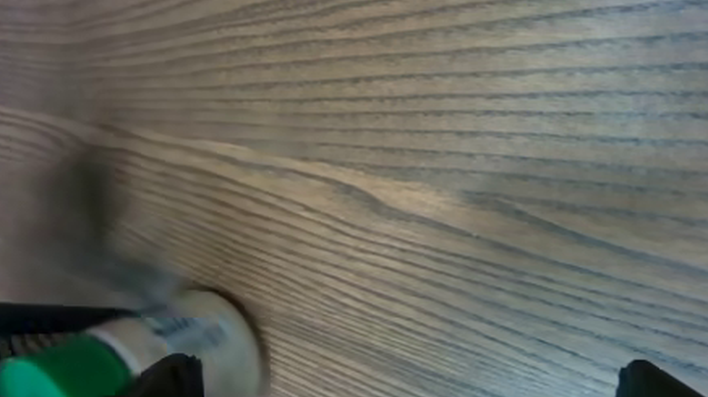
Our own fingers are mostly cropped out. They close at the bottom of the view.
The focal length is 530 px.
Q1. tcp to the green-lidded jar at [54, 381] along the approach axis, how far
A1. That'd be 7.6 cm.

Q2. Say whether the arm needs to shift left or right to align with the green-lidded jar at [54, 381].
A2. Going by the photo, left.

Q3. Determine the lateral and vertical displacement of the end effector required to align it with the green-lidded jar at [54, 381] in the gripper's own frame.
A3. Move the gripper 13.9 cm to the left and 7.5 cm down.

